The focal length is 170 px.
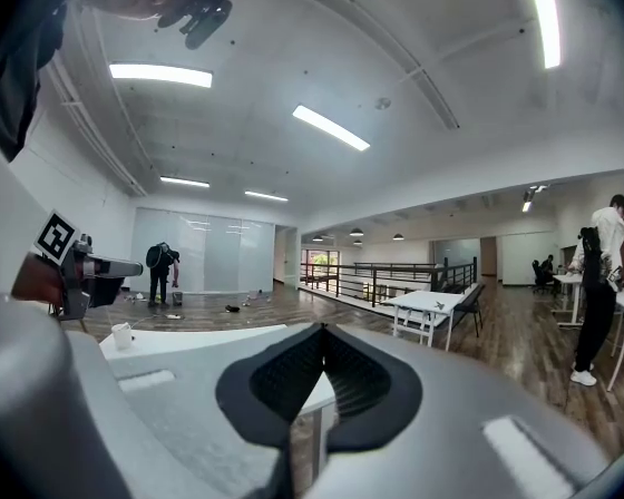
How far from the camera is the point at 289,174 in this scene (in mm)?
4642

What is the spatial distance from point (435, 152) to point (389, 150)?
1041 mm

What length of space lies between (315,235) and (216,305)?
3461mm

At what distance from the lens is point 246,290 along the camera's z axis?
4933 mm

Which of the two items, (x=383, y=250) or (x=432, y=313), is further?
(x=383, y=250)

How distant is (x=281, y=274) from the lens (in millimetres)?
6307

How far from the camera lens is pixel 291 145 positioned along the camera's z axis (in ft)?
11.031

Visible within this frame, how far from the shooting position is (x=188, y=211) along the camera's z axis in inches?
165.48

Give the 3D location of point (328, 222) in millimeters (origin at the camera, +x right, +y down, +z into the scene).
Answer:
(455, -775, 4698)

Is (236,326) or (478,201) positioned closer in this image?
(236,326)

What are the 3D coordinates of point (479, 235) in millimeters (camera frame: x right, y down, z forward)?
(5674, -449, 4179)

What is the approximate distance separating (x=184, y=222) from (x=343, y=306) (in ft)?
15.847

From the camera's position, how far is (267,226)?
5.391 metres

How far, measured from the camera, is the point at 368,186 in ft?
11.582

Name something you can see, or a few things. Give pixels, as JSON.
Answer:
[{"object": "black railing", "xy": [408, 277]}]

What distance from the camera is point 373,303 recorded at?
336.9 cm

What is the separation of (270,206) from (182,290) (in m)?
3.652

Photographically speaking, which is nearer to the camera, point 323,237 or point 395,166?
point 395,166
